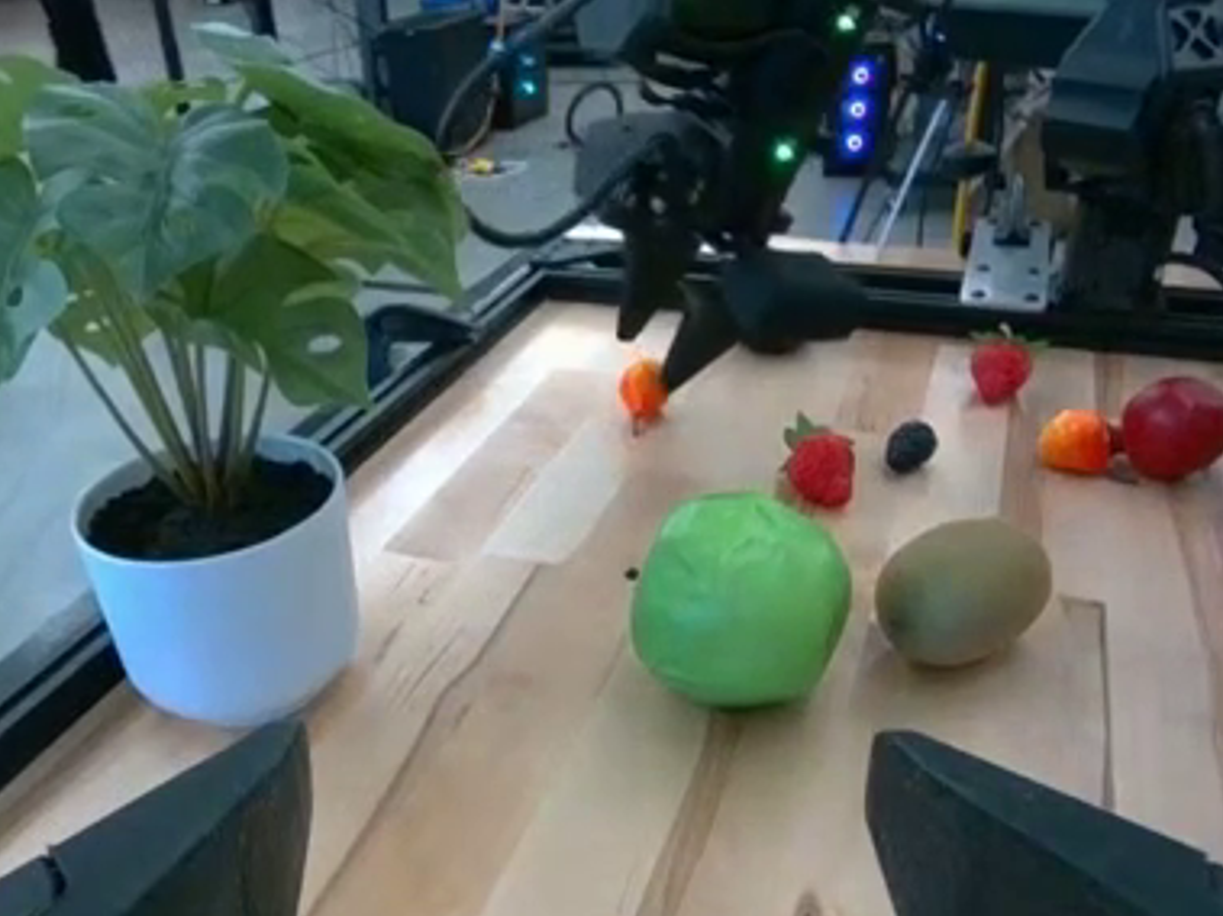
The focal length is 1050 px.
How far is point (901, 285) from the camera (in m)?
0.713
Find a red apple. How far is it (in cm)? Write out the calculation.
Pixel: (1179, 420)
Edges: (1156, 382), (1199, 469)
Size in the image = √((1199 − 1156)² + (469 − 382)²) = 97 px
True size ≈ 4.6 cm
Depth = focal length × true size / size in the image = 1050 × 4.6 / 97 = 49.8 cm
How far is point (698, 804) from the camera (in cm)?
35.3
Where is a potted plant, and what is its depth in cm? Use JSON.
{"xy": [159, 220], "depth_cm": 26.8}
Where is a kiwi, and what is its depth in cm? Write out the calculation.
Pixel: (963, 588)
Edges: (884, 630), (1040, 552)
Size in the image = √((1040 − 884)² + (630 − 552)²) = 174 px
True size ≈ 6.6 cm
Depth = focal length × true size / size in the image = 1050 × 6.6 / 174 = 39.8 cm
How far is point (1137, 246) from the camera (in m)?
0.612
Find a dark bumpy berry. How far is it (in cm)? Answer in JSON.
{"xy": [914, 443], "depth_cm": 51.6}
